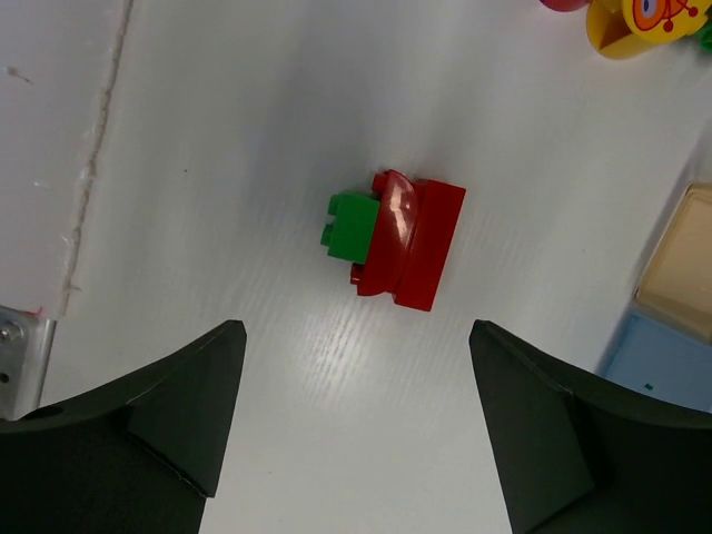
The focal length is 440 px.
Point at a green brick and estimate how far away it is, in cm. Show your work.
Position in the image: (347, 236)
Edge pixels: (340, 259), (357, 194)
Span in the image = sqrt((357 - 340)^2 + (259 - 194)^2) = 67 px
Actual span: about 3.2 cm
Depth = focal length * actual span / span in the image = 440 * 3.2 / 67 = 21.0 cm
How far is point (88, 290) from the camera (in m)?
0.24
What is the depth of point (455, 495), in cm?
28.0
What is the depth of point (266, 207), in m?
0.24
